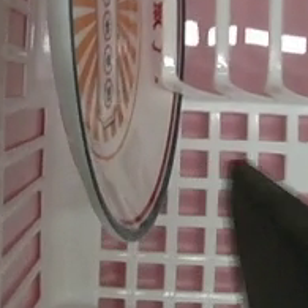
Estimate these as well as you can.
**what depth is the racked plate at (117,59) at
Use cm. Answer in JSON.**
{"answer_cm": 23.9}

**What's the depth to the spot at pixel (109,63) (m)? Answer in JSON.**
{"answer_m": 0.229}

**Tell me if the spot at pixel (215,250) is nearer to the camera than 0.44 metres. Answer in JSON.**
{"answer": true}

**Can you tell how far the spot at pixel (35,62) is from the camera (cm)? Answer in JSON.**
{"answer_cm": 26.1}

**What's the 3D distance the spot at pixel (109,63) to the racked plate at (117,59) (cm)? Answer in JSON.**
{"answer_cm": 1.0}

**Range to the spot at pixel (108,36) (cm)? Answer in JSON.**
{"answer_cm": 22.7}

